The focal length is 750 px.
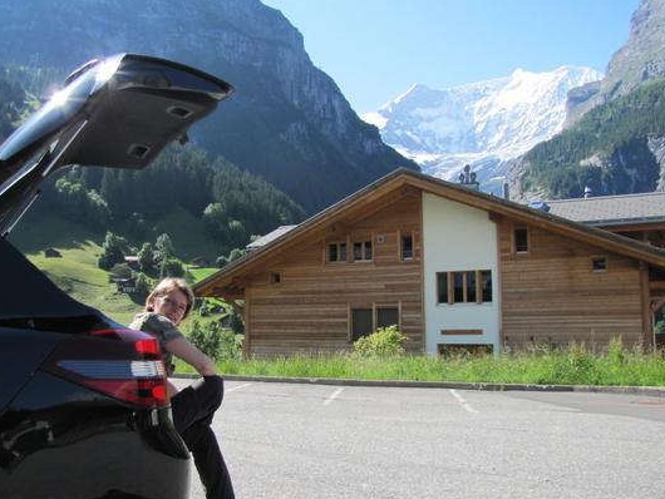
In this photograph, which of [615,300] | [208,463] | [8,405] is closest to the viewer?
[8,405]

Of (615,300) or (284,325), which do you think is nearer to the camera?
(615,300)

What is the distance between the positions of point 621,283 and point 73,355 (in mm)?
23908

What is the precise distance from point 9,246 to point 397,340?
899 inches

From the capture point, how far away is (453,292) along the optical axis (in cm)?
2731

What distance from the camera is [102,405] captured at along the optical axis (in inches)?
104

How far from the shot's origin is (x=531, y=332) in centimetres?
2544

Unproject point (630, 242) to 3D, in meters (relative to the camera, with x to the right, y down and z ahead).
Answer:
(9.17, -0.21, 23.33)

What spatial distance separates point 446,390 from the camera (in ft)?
46.1

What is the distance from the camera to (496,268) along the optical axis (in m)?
26.5

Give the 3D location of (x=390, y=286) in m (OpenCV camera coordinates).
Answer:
(2.17, 1.38, 27.84)

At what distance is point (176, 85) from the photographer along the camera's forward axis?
350cm

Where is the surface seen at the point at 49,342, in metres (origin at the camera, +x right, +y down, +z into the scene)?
(-1.00, 0.33, 2.60)

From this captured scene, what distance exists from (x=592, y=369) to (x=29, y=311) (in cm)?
1361

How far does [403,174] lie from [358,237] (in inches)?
126

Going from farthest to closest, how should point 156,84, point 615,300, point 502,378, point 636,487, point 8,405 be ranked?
1. point 615,300
2. point 502,378
3. point 636,487
4. point 156,84
5. point 8,405

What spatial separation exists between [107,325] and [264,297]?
86.8 ft

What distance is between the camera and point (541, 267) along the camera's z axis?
2559 centimetres

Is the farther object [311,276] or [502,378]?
[311,276]

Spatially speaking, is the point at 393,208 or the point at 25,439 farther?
the point at 393,208

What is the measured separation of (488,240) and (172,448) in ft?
81.0

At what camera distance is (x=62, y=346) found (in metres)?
2.62

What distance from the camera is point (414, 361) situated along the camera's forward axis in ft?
57.6
